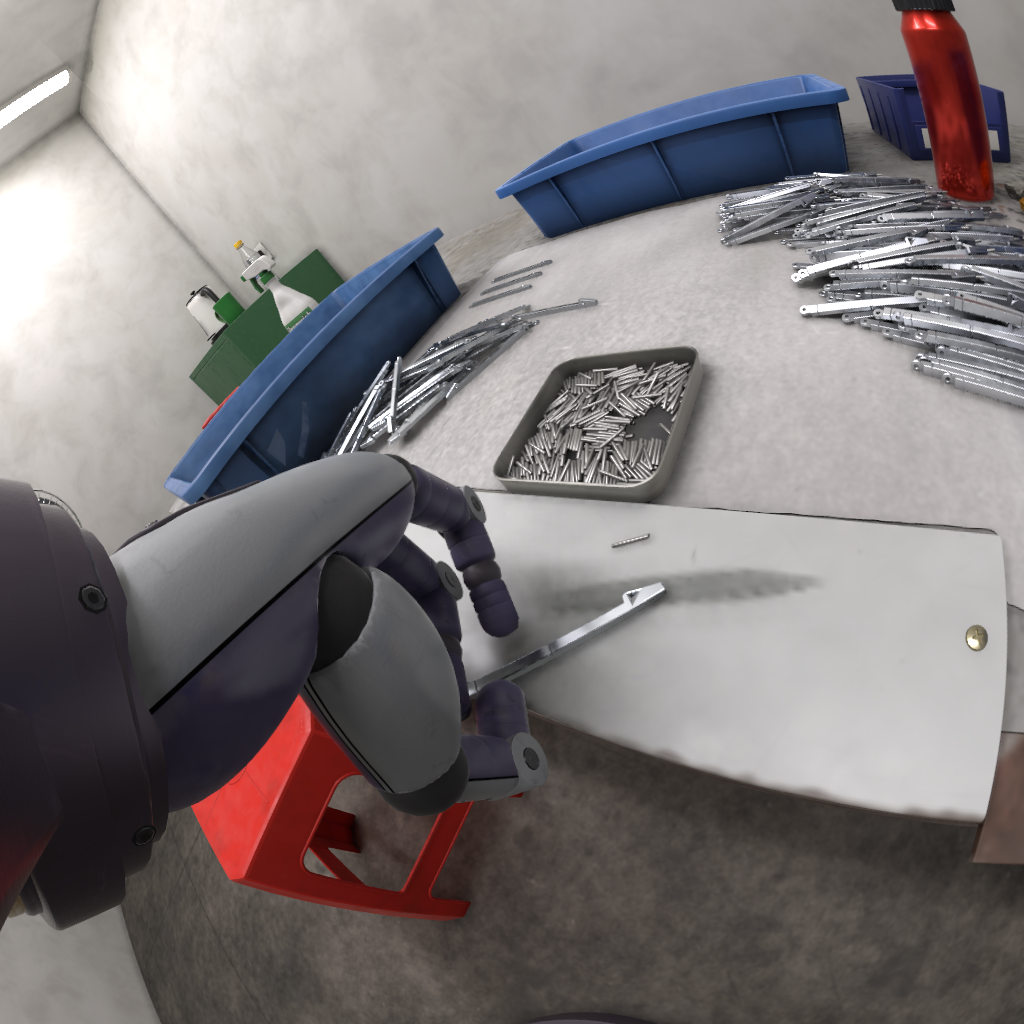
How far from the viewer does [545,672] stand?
170 millimetres

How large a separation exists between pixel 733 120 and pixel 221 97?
148.6 cm

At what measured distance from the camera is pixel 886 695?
97 mm

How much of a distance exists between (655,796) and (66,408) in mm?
2291

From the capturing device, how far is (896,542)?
0.394 ft

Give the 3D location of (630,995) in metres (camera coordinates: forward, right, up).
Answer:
(0.430, 0.198, -0.808)

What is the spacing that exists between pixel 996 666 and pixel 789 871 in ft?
2.33

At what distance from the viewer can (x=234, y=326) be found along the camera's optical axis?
3.625 ft

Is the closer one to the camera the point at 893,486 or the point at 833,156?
the point at 893,486

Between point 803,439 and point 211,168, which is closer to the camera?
point 803,439

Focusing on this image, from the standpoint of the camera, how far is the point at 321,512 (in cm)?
8.3

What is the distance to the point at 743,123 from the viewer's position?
30.5 cm

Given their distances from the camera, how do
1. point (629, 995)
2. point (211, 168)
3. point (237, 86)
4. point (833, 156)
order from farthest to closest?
point (211, 168) > point (237, 86) > point (629, 995) > point (833, 156)

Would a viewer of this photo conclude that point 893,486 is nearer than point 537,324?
Yes

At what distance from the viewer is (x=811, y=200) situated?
0.799 feet

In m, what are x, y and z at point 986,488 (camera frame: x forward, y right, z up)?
(0.107, 0.183, 0.009)

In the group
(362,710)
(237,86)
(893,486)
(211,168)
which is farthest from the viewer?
(211,168)

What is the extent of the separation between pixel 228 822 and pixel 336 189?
150.7 cm

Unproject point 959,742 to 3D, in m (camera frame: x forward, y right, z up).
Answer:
(0.073, 0.130, -0.067)

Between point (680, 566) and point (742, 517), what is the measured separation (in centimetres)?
3.2

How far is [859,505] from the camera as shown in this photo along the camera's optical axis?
0.459ft

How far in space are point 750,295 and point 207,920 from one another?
2079 millimetres

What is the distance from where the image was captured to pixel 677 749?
0.12 meters
